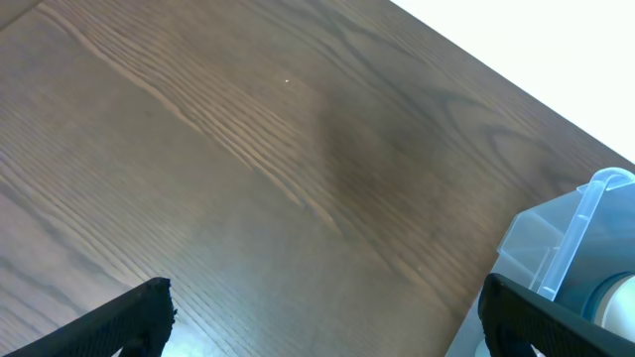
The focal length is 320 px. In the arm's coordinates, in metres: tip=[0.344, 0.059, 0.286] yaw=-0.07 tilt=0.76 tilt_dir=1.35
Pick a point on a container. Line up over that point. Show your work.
Container: at (556, 238)
Where the gripper would land: (280, 280)
Error right in the picture: about 0.265 m
Error up in the picture: about 0.043 m
Picture right, in the arm's axes = (cos(yaw), sin(yaw)) = (cos(-0.07), sin(-0.07)) = (0.998, -0.070)
Picture up, in the arm's axes = (-sin(yaw), cos(yaw)) = (0.070, 0.998)
Move = error right * picture right + error up * picture up = 0.265 * (0.998, -0.070) + 0.043 * (0.070, 0.998) = (0.267, 0.024) m
New position = tip + move = (0.344, 0.059) + (0.267, 0.024) = (0.611, 0.083) m
Length of the move = sqrt(0.267^2 + 0.024^2) = 0.268 m
Lined up before the move (within 0.02 m)? 0.268 >= 0.02, so no
